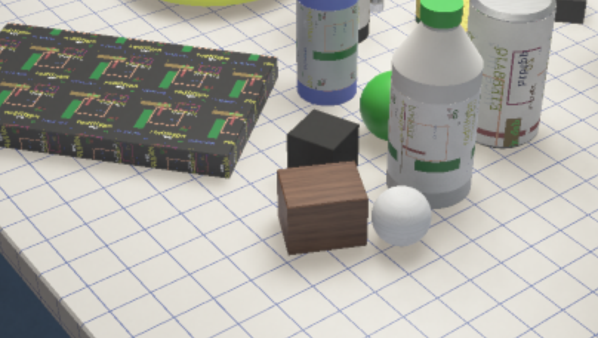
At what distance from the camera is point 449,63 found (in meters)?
0.786

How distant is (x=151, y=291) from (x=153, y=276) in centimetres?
1.5

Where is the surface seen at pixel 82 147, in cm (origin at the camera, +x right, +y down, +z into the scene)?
(-16.5, -1.6, 89.8)

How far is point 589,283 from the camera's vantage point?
78.3 centimetres

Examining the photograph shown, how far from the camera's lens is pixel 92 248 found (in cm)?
82.0

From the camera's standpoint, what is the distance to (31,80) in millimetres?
955

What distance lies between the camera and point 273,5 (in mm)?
1102

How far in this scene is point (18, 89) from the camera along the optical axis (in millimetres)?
944

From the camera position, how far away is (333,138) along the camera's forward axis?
0.856m

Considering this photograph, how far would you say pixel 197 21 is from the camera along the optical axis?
1.077 metres

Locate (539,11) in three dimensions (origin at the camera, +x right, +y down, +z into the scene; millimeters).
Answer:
(179, -117, 844)
